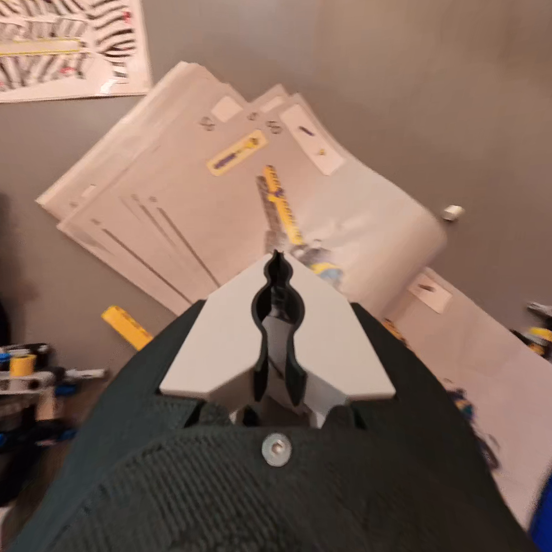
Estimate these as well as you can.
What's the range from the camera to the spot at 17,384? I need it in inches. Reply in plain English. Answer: Roughly 4.6 inches from the viewpoint.
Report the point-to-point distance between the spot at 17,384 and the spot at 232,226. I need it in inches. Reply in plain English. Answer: Approximately 5.1 inches.
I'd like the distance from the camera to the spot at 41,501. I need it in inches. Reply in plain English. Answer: Roughly 5.6 inches.
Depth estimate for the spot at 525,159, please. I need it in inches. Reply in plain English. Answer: I'd say 7.5 inches.
